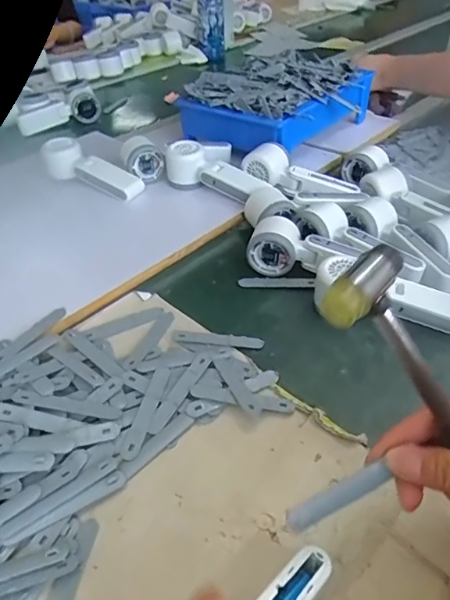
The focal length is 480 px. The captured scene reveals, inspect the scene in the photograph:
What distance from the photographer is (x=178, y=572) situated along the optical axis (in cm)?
33.8

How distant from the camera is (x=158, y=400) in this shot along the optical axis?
17.28 inches

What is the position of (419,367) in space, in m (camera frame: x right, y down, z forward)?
(0.114, 0.039, 0.280)

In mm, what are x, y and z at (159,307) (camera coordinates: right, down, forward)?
(-73, 8, 538)

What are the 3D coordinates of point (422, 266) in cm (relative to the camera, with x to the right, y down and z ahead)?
(21.6, -3.7, 52.6)

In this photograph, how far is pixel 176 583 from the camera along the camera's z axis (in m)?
0.332

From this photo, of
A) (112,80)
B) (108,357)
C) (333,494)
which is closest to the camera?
(333,494)

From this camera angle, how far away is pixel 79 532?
0.356 metres

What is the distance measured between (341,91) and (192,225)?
31.6cm

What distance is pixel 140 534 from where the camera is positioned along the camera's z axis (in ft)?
1.165

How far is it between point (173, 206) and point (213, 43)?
76.3cm

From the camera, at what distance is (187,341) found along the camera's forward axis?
1.628 feet

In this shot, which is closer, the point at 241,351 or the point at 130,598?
the point at 130,598

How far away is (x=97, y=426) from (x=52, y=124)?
2.346 ft

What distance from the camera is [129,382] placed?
0.451 metres

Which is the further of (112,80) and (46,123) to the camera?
(112,80)

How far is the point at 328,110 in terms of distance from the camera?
742mm

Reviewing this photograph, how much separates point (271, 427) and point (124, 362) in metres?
0.155

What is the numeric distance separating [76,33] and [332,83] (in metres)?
1.068

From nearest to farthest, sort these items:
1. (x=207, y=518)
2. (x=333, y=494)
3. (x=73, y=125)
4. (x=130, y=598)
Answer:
(x=333, y=494), (x=130, y=598), (x=207, y=518), (x=73, y=125)

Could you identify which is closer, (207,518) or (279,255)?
(207,518)

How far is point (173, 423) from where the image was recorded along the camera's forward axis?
423mm

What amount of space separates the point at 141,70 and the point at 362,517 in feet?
3.751
